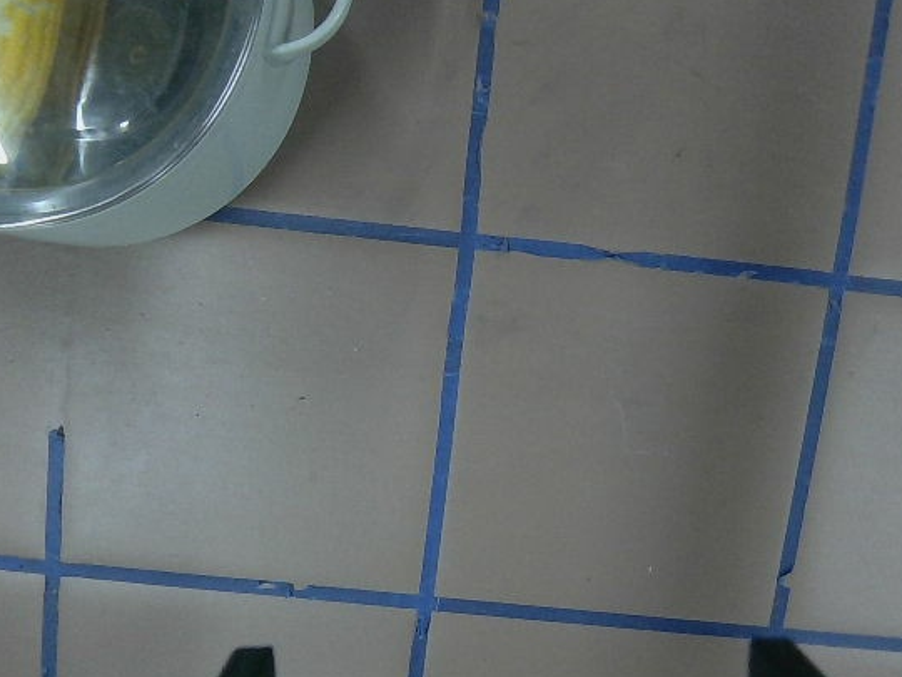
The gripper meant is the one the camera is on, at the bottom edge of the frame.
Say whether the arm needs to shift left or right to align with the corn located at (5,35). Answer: Left.
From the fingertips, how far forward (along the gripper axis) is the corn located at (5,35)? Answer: 0.220 m.
